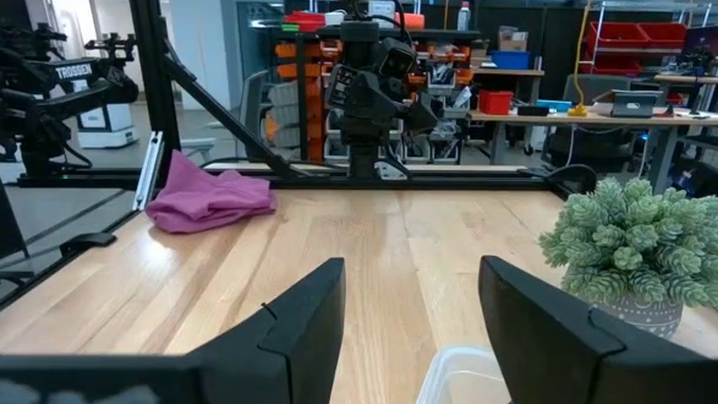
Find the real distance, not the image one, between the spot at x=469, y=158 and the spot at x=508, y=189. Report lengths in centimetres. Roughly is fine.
roughly 348 centimetres
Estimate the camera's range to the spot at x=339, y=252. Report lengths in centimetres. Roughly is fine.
roughly 52 centimetres
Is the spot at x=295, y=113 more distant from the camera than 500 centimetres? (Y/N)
N
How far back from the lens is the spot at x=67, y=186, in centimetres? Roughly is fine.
roughly 76 centimetres
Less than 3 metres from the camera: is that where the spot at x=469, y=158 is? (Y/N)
N
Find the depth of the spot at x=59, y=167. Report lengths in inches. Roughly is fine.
roughly 30 inches
